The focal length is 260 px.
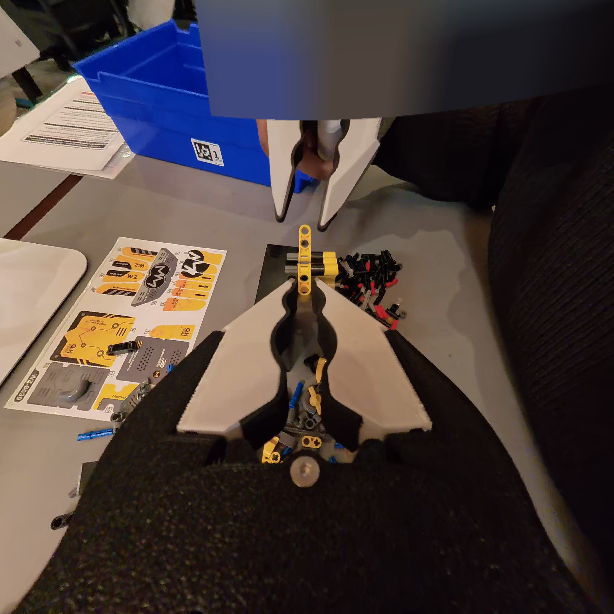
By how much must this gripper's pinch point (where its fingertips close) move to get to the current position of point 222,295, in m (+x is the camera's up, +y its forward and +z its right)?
(-0.003, 0.122, -0.090)

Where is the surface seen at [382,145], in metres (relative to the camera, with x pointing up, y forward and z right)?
(0.200, 0.319, 0.094)

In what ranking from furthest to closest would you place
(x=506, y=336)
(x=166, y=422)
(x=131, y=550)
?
1. (x=506, y=336)
2. (x=166, y=422)
3. (x=131, y=550)

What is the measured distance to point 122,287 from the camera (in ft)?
0.888

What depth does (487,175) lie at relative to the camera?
31.9cm

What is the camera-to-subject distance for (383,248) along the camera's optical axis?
32.6 cm

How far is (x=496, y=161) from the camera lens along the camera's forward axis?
0.305 metres

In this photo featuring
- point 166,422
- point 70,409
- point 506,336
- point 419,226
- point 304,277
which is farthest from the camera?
point 419,226

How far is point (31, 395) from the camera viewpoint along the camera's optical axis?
0.697ft

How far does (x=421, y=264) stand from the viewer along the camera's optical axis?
1.036 ft

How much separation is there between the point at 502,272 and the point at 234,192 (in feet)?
1.106

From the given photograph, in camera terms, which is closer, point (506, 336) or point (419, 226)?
point (506, 336)

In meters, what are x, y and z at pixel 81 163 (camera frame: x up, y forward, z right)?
(0.204, 0.368, -0.321)

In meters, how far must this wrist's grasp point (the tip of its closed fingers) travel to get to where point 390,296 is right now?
0.165

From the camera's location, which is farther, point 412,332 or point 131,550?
point 412,332

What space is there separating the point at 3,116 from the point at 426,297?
0.399 m

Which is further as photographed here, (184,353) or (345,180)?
(184,353)

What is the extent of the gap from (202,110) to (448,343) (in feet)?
1.236

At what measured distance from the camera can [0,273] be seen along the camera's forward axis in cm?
26.4

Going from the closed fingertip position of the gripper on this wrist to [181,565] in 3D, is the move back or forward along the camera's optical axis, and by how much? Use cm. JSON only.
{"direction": "back", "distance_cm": 11.2}

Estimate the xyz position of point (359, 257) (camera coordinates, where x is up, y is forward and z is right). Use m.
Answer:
(0.061, 0.315, 0.064)

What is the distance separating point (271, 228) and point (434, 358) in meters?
0.241

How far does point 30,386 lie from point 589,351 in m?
0.423

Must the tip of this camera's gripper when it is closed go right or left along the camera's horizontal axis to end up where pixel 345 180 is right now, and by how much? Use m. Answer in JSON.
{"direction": "right", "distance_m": 0.024}

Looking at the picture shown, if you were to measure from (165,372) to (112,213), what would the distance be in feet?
0.763

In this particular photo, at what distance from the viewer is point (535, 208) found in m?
0.220

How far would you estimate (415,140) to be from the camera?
305 millimetres
